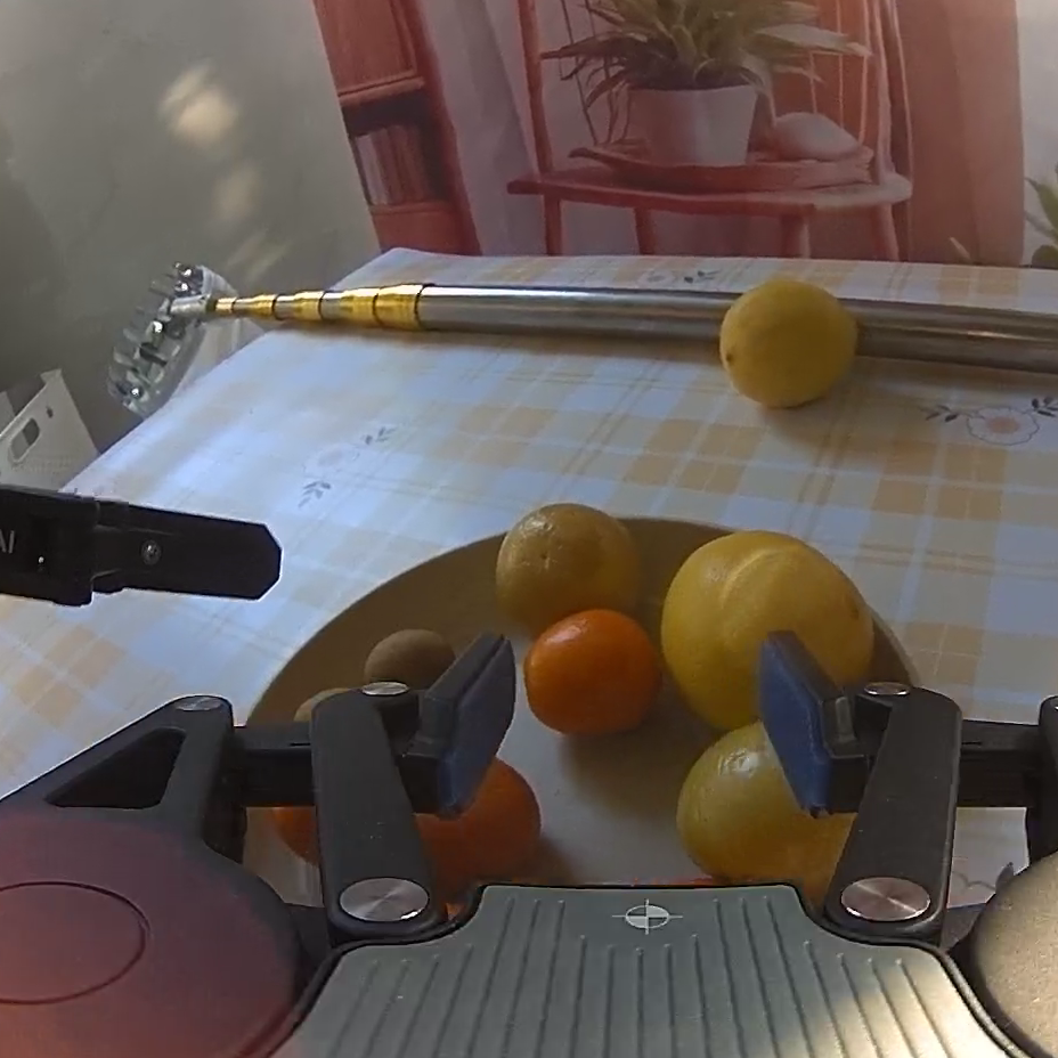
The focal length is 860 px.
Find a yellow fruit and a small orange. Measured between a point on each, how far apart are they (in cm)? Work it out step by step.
Yellow fruit: at (742, 587), depth ~ 21.3 cm
Small orange: at (591, 669), depth ~ 22.2 cm
Offset across the image ~ 4.6 cm
Depth offset = 22.2 - 21.3 = 0.9 cm
Straight-line distance = sqrt(offset across the image**2 + depth offset**2) = sqrt(4.6**2 + 0.9**2) = 4.7 cm
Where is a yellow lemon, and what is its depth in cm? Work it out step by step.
Pixel: (564, 556)
Edges: (495, 579), (635, 548)
Size in the image = sqrt((635 - 495)**2 + (579 - 548)**2) = 143 px
Real size ~ 4.5 cm
Distance from the camera = focal length * real size / size in the image = 860 * 4.5 / 143 = 27.1 cm
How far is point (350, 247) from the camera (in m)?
1.353
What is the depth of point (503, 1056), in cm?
4.2
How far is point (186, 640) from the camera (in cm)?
31.6
